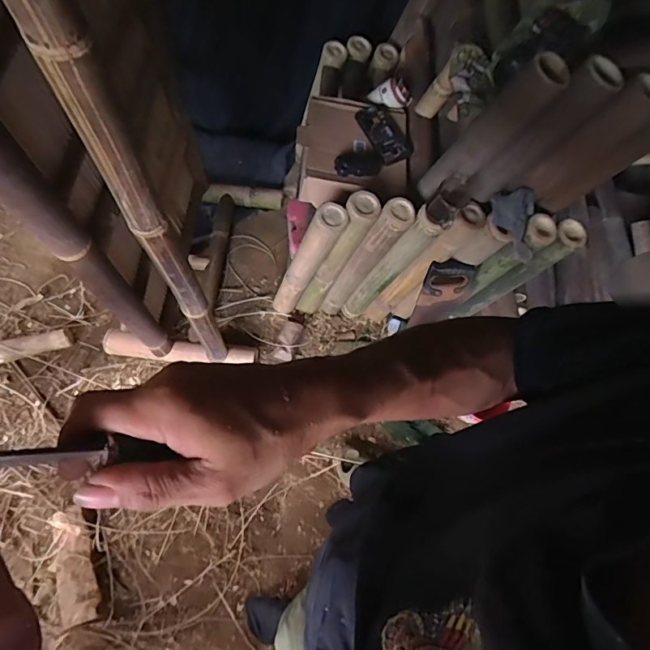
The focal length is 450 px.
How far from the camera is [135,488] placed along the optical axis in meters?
0.204

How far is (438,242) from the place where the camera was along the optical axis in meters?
1.059

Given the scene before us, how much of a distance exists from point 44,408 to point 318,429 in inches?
57.34

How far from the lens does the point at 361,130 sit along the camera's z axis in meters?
1.130

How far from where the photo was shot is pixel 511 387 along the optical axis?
0.368 m

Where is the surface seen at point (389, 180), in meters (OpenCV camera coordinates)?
(0.160, -0.358, 1.117)

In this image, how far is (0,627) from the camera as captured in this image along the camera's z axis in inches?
7.48

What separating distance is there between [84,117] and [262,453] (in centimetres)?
49.9

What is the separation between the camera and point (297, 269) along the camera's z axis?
3.964ft

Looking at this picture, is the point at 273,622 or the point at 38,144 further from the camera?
the point at 273,622

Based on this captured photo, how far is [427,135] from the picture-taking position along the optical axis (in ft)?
3.703

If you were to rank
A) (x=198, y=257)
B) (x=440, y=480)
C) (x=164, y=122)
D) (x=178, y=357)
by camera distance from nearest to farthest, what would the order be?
(x=440, y=480), (x=164, y=122), (x=178, y=357), (x=198, y=257)

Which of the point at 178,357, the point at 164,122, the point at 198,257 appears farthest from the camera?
the point at 198,257

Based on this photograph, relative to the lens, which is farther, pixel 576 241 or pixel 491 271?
pixel 491 271

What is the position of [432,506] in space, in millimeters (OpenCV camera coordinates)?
(90, 153, 378)

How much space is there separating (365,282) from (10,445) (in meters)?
1.172

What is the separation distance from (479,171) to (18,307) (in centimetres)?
148.6

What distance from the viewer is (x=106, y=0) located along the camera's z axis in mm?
869

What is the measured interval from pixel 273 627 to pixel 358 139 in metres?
1.274

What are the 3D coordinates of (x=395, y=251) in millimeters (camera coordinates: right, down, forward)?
(172, -180, 1106)

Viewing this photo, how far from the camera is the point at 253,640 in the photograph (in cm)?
119.4

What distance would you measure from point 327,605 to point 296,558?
0.858 m

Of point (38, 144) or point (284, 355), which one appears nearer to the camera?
point (38, 144)
